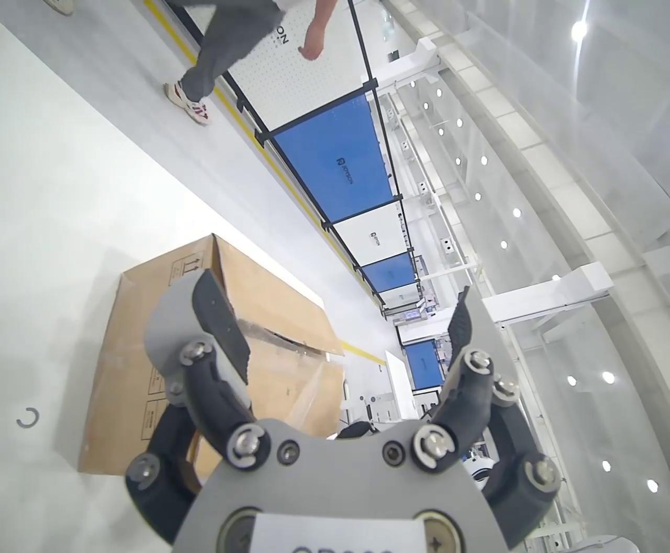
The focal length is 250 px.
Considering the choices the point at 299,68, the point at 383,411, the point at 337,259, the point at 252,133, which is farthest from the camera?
the point at 337,259

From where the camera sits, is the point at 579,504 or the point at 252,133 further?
the point at 579,504

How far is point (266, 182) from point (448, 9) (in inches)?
237.13

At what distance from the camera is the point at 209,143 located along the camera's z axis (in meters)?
1.66

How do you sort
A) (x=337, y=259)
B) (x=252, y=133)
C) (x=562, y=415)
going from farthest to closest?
(x=562, y=415) → (x=337, y=259) → (x=252, y=133)

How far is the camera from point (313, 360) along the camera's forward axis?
0.44 metres

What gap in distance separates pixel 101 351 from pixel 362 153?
282.6 cm

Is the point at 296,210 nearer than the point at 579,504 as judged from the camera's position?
Yes

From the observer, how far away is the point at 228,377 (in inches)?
3.13

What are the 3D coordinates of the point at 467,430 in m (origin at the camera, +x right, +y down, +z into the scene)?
(0.033, 0.040, 0.064)

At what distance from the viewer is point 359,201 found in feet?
10.84

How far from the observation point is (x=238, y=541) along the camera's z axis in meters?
0.04

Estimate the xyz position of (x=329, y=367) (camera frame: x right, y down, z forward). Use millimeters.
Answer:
(-24, 180, 493)

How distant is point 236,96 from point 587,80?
14.929ft

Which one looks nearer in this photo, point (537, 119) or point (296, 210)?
point (296, 210)

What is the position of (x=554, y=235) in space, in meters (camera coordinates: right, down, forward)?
(3.921, -0.749, 4.462)

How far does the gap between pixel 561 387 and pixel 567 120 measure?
5148mm

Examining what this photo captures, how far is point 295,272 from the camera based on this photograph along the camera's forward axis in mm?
2377

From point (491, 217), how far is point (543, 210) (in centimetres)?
147.9

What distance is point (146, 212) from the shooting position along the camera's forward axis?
1.275 feet

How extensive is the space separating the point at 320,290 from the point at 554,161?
464.2 centimetres

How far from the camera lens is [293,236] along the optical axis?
2.57 meters

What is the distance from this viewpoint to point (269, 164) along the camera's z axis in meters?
2.47
